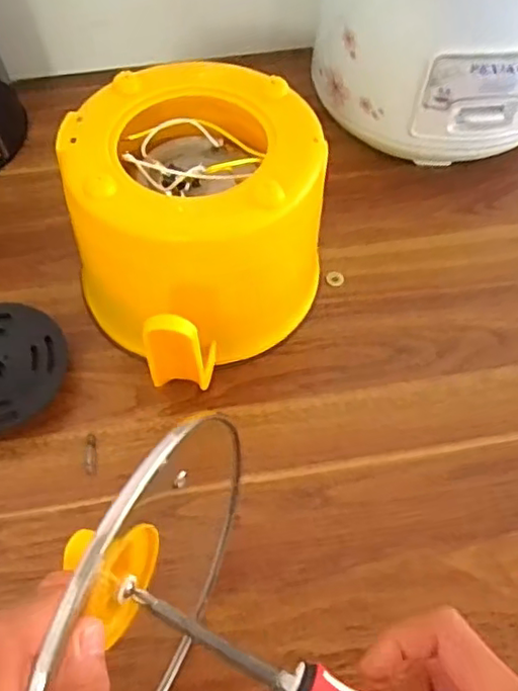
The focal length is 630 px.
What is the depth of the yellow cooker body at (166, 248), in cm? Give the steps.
Opposite edges: (201, 61), (201, 389)
Actual span ≈ 21.2 cm
Span in pixels = 389 - 61 = 328 px
Distance from the camera = focal length × actual span / span in pixels = 630 × 21.2 / 328 = 40.7 cm
